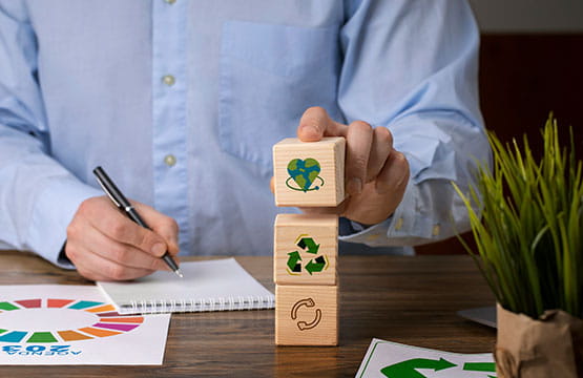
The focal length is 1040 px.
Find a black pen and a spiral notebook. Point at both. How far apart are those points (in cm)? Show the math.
Black pen: pixel (128, 210), depth: about 98.4 cm
Spiral notebook: pixel (190, 290), depth: about 92.1 cm
Difference across the image: about 9.4 cm
Depth difference = 98.4 - 92.1 = 6.3 cm
Distance = sqrt(difference across the image^2 + depth difference^2) = sqrt(9.4^2 + 6.3^2) = 11.3 cm
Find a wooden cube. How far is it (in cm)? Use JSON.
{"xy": [309, 172], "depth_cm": 78.2}
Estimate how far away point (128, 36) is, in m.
1.168
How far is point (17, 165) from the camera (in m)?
1.109
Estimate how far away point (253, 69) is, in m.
1.174
